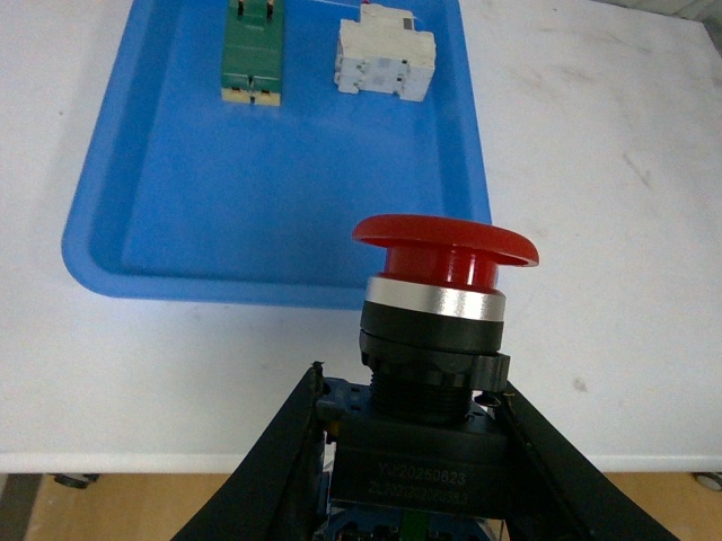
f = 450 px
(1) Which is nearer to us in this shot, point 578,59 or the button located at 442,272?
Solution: The button located at 442,272
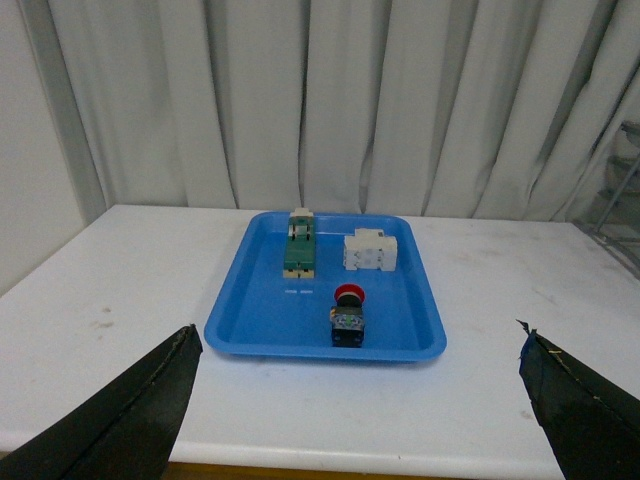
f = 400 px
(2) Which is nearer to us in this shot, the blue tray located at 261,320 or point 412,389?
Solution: Point 412,389
